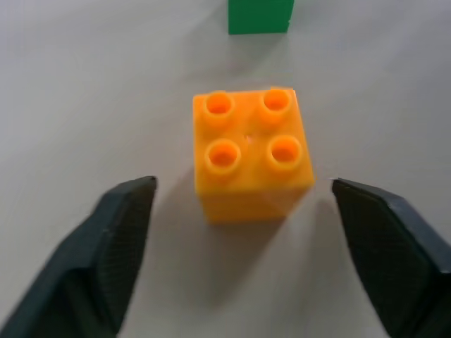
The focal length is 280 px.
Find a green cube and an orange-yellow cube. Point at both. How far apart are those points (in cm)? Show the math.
Green cube: pixel (259, 16), depth ~ 13.9 cm
Orange-yellow cube: pixel (249, 155), depth ~ 8.3 cm
Difference in the image plane ~ 7.4 cm
Depth difference = 13.9 - 8.3 = 5.6 cm
Distance = sqrt(difference in the image plane**2 + depth difference**2) = sqrt(7.4**2 + 5.6**2) = 9.3 cm
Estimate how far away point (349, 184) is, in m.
0.093
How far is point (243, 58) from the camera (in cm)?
14.3
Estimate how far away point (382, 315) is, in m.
0.070
